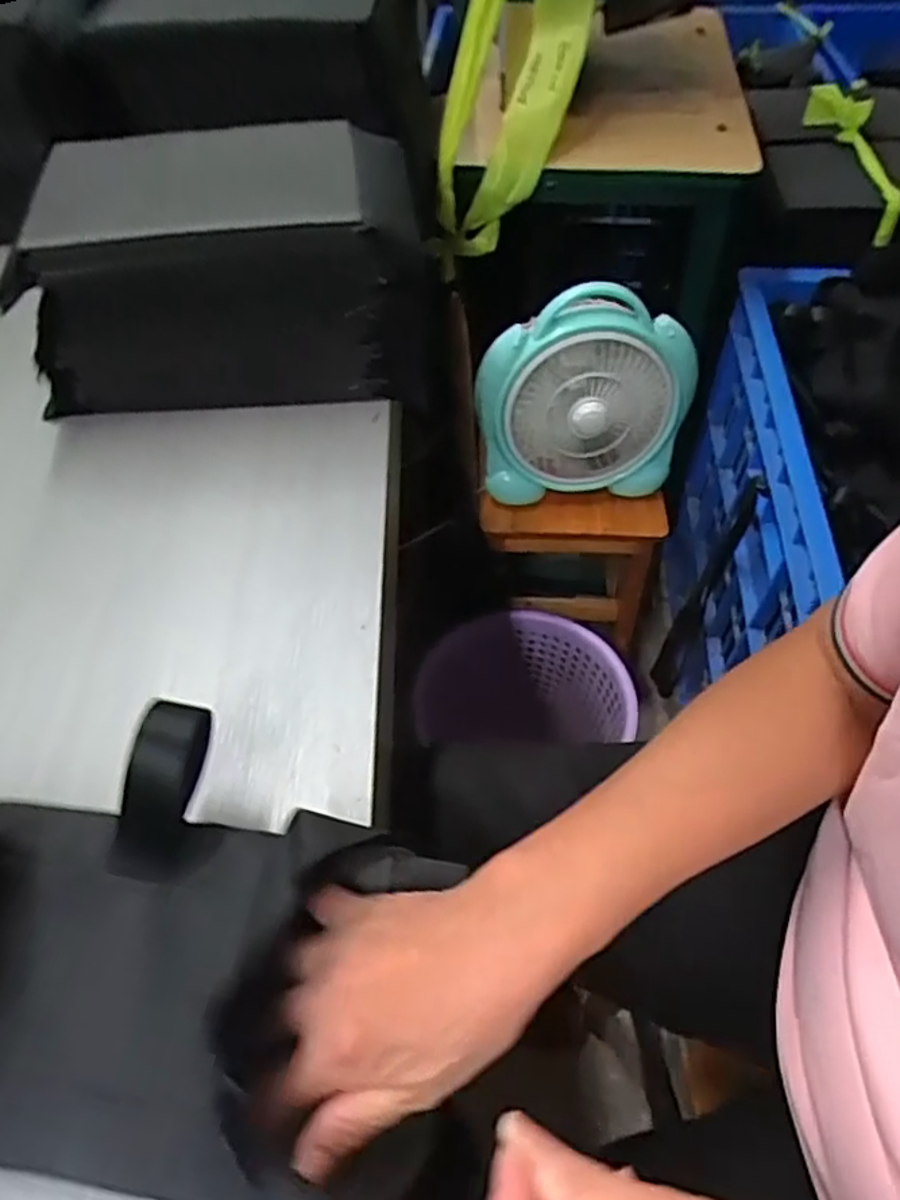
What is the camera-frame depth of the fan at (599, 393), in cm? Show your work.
Edges: (585, 282), (585, 493)
Real span across the view ≈ 23.9 cm
Apparent span = 493 − 282 = 211 px
Focal length ≈ 790 px
Depth = focal length × real span / apparent span = 790 × 23.9 / 211 = 89.5 cm
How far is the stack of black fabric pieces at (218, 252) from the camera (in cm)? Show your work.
Edges: (0, 289), (435, 279)
Real span across the view ≈ 33.7 cm
Apparent span = √((435 − 0)² + (289 − 279)²) = 435 px
Depth = focal length × real span / apparent span = 790 × 33.7 / 435 = 61.2 cm
